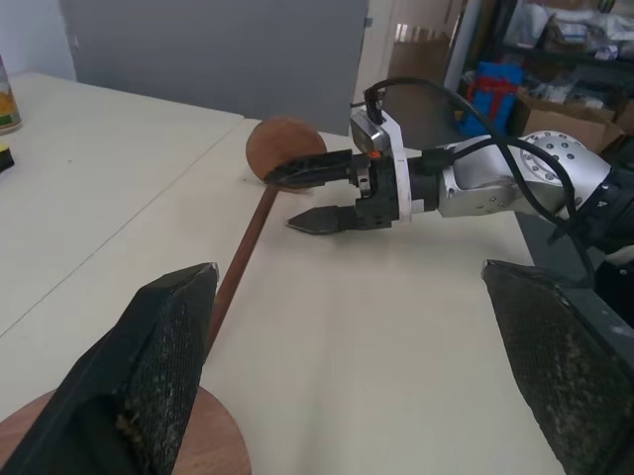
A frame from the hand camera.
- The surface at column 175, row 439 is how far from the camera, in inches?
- It's roughly 2.8 in from the lens.
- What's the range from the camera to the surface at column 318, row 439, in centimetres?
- Close to 23.3 cm.
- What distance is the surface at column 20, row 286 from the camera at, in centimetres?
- Looks like 29.8 cm.
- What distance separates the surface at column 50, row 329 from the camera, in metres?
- The surface at column 50, row 329 sits about 0.272 m away.
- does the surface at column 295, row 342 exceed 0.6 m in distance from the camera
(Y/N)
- N
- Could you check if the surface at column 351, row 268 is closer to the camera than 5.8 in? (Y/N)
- N
